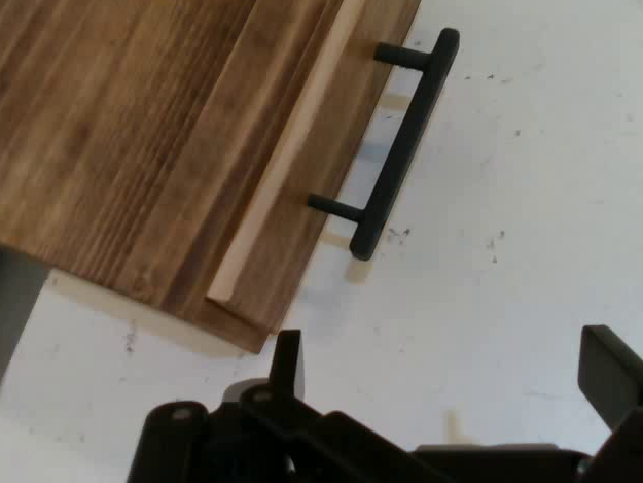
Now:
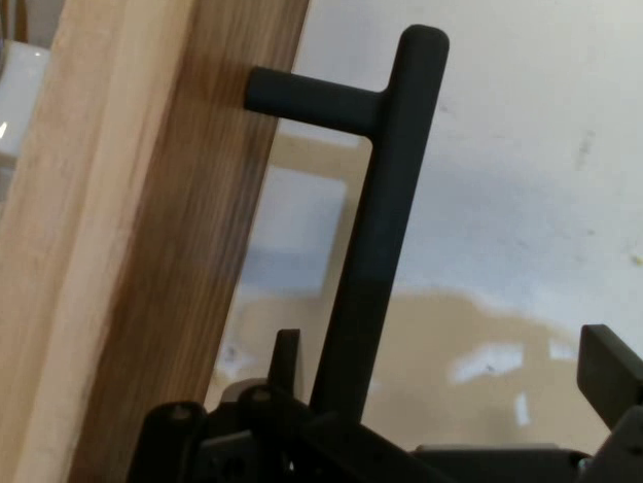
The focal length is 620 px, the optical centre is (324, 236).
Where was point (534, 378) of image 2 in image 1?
out of view
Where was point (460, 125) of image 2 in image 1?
[637, 124]
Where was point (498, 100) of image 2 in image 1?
out of view
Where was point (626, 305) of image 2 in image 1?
out of view
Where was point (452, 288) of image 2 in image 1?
[629, 204]
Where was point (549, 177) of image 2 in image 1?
out of view
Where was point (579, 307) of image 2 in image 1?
out of view
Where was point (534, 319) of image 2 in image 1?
out of view
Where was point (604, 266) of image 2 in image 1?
out of view
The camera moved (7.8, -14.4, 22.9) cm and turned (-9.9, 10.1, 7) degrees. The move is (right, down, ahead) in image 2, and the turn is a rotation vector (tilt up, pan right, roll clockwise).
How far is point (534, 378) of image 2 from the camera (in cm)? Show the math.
In image 1: out of view, so can't triangulate
Depth by eye ≈ 23.0 cm
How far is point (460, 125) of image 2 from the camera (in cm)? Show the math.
In image 1: (637, 124)
Lens distortion: small
Corrected for the turn = (637, 124) rotated by (9.9, -10.1, -7) degrees = (500, -10)
Shift in y = -10 - 125 = -135 px
Pixels from centre = -10 - 236 = -246 px
Depth = (focal length × move down - pixels from centre × move ahead) / shift = (620 × (-14.4) - (-246) × 22.9) / (-135) = (-8928 - (-5633.4)) / (-135) = -3294.6 / (-135) = 24.4 cm
